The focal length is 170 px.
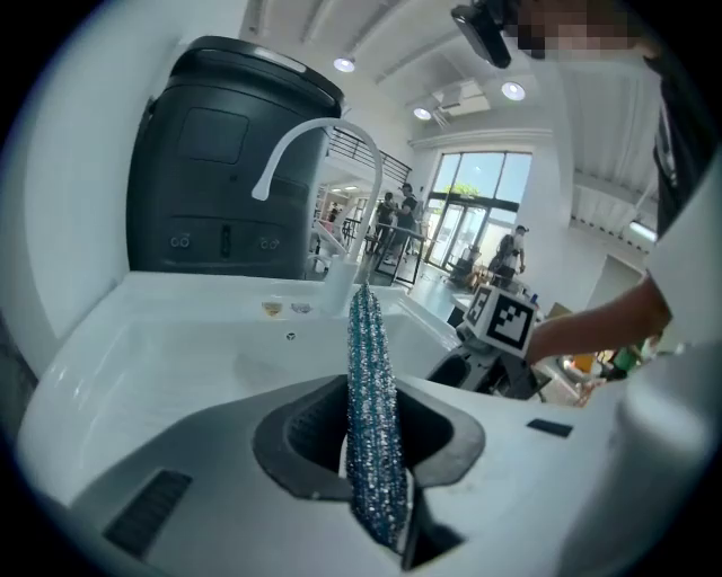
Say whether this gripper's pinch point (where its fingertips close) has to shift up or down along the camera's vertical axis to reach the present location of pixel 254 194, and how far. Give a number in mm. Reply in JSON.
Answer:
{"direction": "up", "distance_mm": 228}

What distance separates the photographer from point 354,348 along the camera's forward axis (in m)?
0.096

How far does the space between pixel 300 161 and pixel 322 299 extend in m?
0.404

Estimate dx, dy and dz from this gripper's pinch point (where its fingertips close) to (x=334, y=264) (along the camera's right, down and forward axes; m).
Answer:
(-0.064, -0.099, 0.203)

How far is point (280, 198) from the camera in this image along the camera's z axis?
41.3 centimetres

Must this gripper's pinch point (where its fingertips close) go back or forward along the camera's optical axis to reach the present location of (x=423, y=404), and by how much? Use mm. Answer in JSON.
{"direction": "back", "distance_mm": 48}

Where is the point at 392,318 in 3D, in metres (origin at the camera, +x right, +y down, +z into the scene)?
(0.070, 0.076, 0.414)

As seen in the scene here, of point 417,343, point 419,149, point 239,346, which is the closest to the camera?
point 239,346

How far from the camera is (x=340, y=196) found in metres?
5.421

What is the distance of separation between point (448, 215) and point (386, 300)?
6135 mm

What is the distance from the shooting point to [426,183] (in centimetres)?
550.9

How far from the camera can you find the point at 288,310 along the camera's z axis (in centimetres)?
30.7

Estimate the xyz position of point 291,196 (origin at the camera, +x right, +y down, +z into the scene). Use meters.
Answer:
(-0.212, -0.268, 0.435)

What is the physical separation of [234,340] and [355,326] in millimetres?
255

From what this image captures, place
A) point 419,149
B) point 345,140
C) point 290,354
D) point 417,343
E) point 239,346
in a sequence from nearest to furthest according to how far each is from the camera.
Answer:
point 239,346, point 290,354, point 417,343, point 345,140, point 419,149

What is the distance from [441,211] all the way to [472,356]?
21.073 feet

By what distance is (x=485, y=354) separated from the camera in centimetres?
16.7

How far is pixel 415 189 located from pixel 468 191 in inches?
81.43

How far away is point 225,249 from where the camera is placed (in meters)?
0.363

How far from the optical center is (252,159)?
1.017 feet

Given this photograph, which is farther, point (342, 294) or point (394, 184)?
point (394, 184)

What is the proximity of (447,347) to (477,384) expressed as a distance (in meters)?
0.203

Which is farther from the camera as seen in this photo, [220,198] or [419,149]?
[419,149]

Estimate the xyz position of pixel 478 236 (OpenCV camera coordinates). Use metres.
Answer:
(3.491, -1.592, 4.444)

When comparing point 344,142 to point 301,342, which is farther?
point 344,142

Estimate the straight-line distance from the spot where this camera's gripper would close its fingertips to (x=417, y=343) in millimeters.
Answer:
318

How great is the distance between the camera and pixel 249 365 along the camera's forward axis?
0.250 meters
